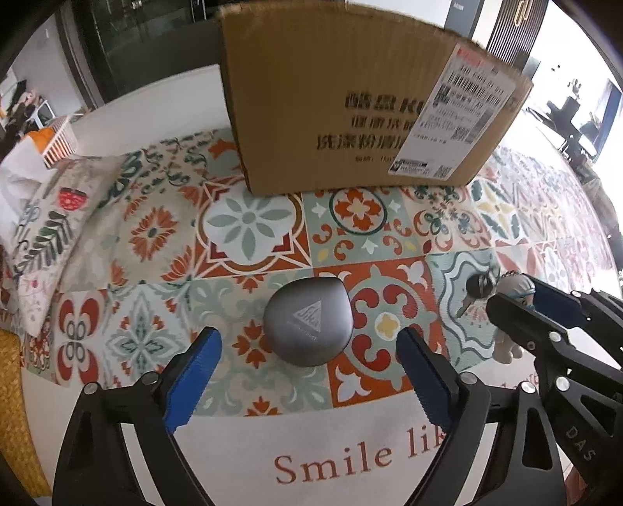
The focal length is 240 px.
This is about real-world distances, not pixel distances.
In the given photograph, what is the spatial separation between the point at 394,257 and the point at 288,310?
9.9 centimetres

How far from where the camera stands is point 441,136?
150 millimetres

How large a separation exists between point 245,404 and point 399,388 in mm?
107

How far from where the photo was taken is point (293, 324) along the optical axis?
133mm

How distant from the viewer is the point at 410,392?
14.3 cm

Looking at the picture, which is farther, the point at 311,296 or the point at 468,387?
the point at 311,296

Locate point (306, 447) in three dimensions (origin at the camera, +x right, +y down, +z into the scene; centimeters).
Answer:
(-0.1, 12.3, 12.6)

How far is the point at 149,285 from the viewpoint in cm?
16.5

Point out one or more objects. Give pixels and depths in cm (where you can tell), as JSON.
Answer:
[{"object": "floral tissue pouch", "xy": [51, 230]}, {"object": "grey rounded case", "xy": [308, 325], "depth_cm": 13.3}, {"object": "woven yellow box", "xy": [12, 409]}]

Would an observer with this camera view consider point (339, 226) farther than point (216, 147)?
No

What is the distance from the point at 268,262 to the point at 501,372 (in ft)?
0.75

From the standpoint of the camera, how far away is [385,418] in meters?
0.14

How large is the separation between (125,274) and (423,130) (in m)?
0.27

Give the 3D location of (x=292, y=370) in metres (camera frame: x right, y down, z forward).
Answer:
(-0.011, 0.070, 0.148)

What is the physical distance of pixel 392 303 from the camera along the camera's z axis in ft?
0.56

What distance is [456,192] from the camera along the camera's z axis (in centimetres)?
22.0

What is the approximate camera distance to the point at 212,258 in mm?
177

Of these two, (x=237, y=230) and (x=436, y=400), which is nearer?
(x=436, y=400)
